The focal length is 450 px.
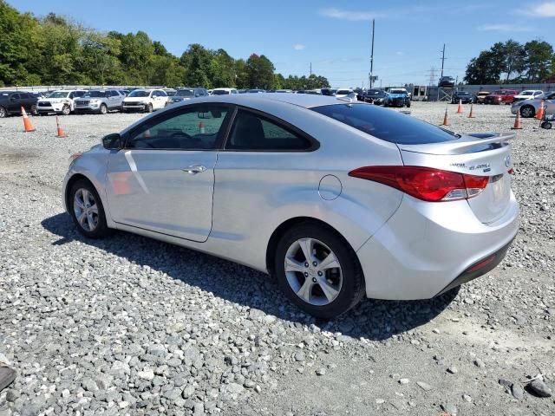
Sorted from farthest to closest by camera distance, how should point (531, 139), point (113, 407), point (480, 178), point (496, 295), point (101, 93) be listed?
point (101, 93) → point (531, 139) → point (496, 295) → point (480, 178) → point (113, 407)

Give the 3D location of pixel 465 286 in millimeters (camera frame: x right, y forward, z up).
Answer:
(1656, 3959, -692)

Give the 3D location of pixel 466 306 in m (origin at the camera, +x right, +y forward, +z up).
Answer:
(1.54, 3.64, -0.80)

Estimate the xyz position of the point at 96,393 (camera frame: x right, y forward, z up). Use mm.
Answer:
(-1045, 2596, -1070)

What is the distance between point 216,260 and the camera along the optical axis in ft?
14.8

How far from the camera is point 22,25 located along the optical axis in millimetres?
69750

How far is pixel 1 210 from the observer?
6484mm

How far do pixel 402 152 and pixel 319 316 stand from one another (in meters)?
1.33

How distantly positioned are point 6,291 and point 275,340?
2.40m

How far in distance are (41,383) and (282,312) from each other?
169cm

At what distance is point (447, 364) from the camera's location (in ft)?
9.50

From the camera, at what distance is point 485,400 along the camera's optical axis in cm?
256

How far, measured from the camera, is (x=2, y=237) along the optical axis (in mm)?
5219

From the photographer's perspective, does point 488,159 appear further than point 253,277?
No

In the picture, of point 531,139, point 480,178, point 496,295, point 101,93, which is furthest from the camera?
point 101,93

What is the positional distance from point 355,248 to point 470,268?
2.52 feet

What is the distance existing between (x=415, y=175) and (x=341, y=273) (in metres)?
0.85

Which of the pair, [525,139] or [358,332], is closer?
[358,332]

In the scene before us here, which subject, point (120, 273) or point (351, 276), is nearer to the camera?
point (351, 276)

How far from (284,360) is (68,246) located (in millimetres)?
3078

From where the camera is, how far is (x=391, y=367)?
2863mm

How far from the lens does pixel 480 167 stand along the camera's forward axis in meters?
3.01

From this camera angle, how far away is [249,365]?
9.41ft
